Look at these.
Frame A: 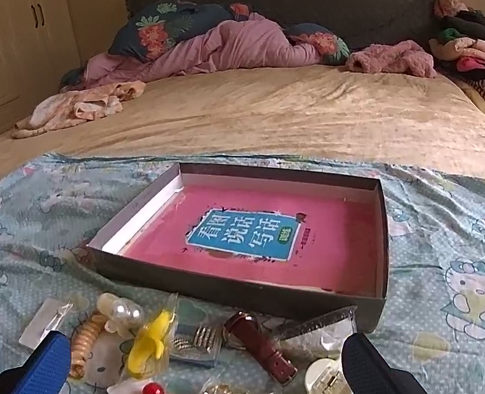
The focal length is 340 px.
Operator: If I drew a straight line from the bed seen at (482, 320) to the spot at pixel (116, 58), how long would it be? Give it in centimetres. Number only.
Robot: 163.5
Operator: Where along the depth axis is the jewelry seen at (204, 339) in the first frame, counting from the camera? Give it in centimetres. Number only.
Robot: 25.2
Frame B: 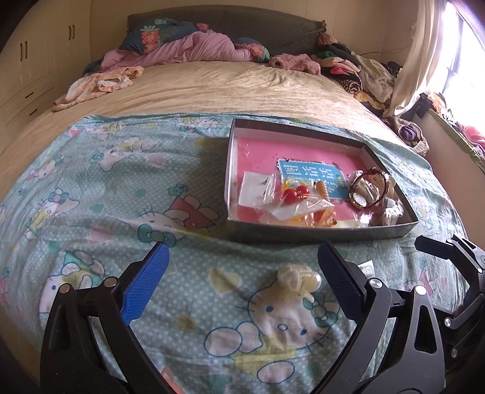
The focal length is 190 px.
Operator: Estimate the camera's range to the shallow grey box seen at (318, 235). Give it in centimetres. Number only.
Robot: 17.9
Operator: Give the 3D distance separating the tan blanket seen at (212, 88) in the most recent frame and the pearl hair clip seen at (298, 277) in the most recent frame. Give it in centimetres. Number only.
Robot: 64.6
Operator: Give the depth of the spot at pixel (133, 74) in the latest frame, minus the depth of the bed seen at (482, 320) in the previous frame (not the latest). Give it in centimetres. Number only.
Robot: 50.0
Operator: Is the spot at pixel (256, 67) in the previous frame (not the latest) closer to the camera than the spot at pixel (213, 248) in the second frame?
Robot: No
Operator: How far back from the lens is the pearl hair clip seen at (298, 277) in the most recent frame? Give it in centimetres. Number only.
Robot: 14.1
